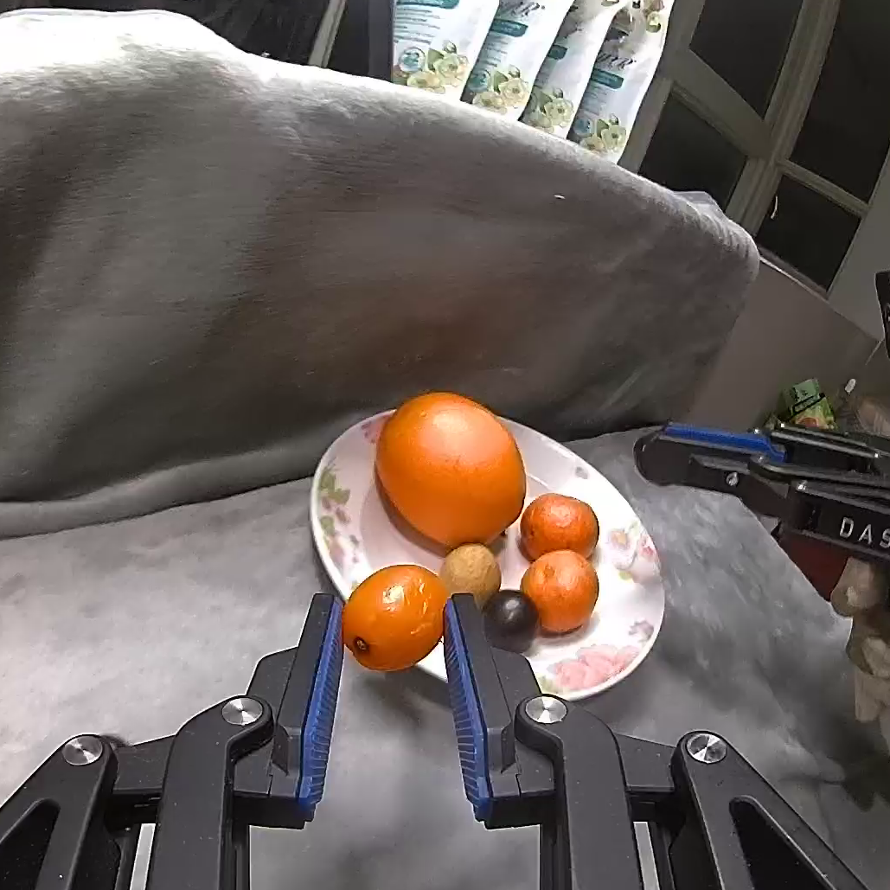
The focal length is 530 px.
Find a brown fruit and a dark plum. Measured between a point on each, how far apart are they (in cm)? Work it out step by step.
Brown fruit: at (470, 571), depth ≈ 22.4 cm
Dark plum: at (509, 614), depth ≈ 21.1 cm
Difference across the image ≈ 2.2 cm
Depth difference = 22.4 - 21.1 = 1.3 cm
Total distance = √(difference across the image² + depth difference²) = √(2.2² + 1.3²) = 2.6 cm
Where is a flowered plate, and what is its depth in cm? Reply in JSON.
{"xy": [611, 643], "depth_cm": 21.4}
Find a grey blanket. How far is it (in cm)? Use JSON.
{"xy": [144, 262], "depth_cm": 16.4}
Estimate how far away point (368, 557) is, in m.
0.228
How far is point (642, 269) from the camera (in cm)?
29.4
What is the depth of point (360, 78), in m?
0.170
